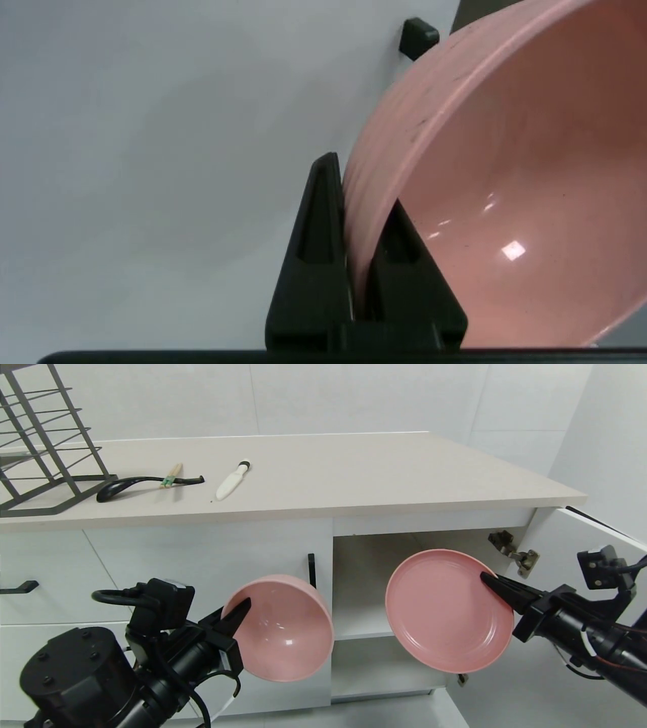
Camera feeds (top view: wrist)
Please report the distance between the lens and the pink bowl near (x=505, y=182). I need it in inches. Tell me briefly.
From the viewpoint of this photo, the pink bowl near (x=505, y=182) is 6.1in away.
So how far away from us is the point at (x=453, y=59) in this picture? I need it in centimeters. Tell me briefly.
Measured from the camera, the point at (x=453, y=59) is 8.2cm away.
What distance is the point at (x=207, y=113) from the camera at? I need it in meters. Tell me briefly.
The point at (x=207, y=113) lies at roughly 0.196m from the camera.
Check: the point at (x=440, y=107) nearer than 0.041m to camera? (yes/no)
no
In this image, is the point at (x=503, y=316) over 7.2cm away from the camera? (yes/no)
yes
